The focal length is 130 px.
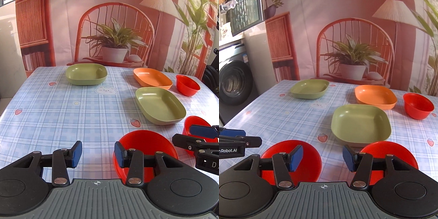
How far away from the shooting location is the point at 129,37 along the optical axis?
23.03 inches

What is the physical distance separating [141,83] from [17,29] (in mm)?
692

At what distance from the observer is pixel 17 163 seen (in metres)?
0.064

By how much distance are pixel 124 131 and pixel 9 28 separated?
1.196 metres

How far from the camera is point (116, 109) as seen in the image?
34.6cm

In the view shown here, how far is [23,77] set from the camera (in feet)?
3.266

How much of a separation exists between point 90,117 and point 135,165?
0.249 meters

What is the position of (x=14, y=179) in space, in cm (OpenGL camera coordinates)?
(-5.1, -3.8, -4.6)

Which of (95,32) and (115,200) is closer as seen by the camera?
(115,200)

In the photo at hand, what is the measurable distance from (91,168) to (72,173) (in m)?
0.037

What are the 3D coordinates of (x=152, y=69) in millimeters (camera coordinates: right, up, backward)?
(195, 177, -520)

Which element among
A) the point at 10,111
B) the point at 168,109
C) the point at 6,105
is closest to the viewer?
the point at 10,111

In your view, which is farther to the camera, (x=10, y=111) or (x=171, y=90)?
(x=171, y=90)

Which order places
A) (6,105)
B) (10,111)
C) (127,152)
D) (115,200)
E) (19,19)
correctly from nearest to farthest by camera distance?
(115,200) → (127,152) → (10,111) → (19,19) → (6,105)

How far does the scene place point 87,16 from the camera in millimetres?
485

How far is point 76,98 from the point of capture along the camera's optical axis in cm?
36.4

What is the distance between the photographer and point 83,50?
61.2 centimetres

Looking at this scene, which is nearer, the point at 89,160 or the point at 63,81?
the point at 89,160

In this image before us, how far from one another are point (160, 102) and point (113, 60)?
399 millimetres

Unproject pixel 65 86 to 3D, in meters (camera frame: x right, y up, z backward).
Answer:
(-0.151, 0.081, -0.409)

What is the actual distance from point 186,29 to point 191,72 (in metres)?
0.329

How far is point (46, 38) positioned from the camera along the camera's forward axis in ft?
1.699

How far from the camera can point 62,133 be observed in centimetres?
26.7
